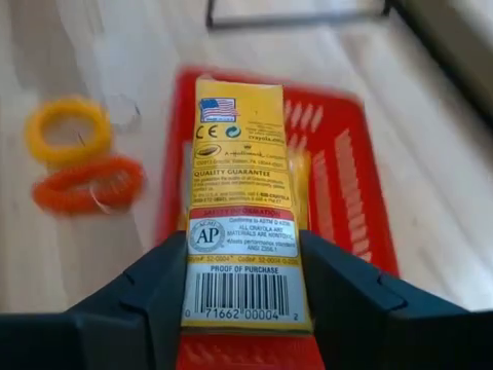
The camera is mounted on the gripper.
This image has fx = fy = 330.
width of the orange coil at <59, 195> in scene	3 centimeters
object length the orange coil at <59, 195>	6 centimeters
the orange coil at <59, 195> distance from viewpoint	19 centimeters
